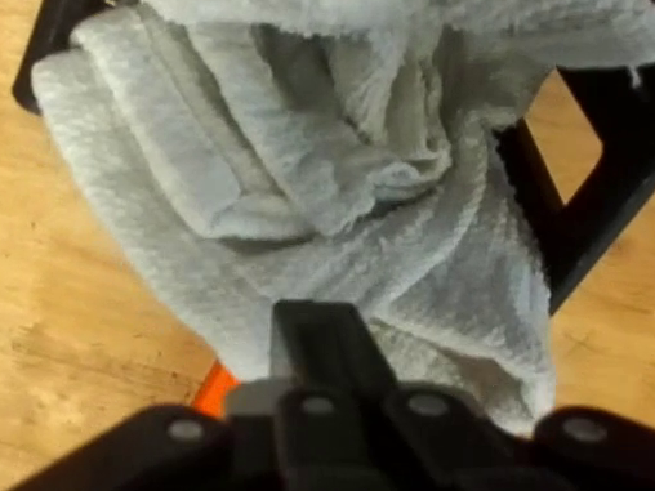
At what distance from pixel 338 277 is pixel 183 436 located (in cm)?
7.3

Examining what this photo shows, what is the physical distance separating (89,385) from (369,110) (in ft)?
0.836

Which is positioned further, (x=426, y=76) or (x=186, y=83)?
(x=426, y=76)

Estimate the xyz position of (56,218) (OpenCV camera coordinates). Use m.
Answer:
(-0.109, -0.011, 0.368)

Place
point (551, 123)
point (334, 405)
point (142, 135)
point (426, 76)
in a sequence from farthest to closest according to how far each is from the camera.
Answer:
point (551, 123)
point (426, 76)
point (142, 135)
point (334, 405)

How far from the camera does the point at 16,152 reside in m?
0.353

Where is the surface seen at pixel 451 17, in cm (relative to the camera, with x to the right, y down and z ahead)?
(2.1, -4.1, 17.5)

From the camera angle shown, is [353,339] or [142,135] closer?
[353,339]

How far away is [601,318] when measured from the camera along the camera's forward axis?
391 mm

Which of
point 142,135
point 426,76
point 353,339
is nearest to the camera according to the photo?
point 353,339

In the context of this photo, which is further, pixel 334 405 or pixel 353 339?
pixel 353 339

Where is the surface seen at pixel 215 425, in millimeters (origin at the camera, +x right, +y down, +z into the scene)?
(-14, 23, 122)

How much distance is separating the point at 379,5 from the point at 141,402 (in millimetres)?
287

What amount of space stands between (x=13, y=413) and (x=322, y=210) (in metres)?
0.286

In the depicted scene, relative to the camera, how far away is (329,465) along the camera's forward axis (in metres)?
0.110

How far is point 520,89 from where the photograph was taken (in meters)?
0.225

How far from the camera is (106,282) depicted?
1.256 feet

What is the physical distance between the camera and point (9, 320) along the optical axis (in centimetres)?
39.3

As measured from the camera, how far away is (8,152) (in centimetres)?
35.3

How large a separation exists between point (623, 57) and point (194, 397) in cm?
28.0

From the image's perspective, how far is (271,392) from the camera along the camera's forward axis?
14.4cm

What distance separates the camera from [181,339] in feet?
1.305

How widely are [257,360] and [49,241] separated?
216 mm
